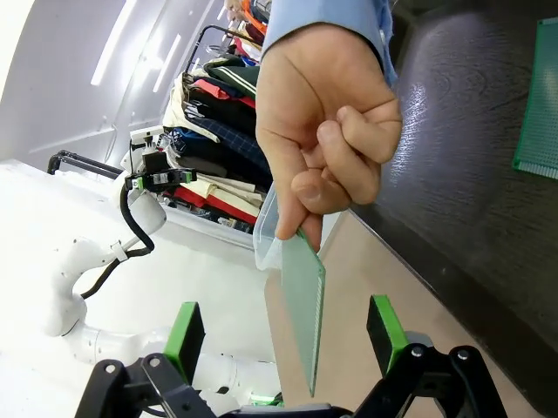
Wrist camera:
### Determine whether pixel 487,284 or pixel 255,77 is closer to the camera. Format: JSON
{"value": "pixel 487,284"}

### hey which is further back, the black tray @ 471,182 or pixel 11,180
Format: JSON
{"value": "pixel 11,180"}

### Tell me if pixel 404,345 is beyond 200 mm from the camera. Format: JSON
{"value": false}

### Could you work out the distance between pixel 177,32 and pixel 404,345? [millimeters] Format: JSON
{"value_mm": 5499}

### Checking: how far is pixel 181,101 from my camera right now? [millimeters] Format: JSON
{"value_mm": 1642}

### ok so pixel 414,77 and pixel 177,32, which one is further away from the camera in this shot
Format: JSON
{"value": "pixel 177,32"}

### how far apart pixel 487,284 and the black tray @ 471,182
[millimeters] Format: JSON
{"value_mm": 110}

